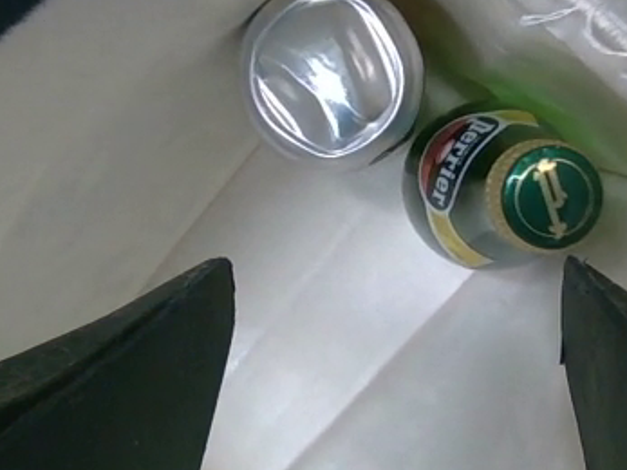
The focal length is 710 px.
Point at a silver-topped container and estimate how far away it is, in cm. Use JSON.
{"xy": [327, 89], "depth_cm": 20.3}
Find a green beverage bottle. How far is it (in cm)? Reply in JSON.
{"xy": [523, 196], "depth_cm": 16.8}
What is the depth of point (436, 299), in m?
0.352
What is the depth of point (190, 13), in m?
0.174
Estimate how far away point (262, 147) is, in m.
0.348
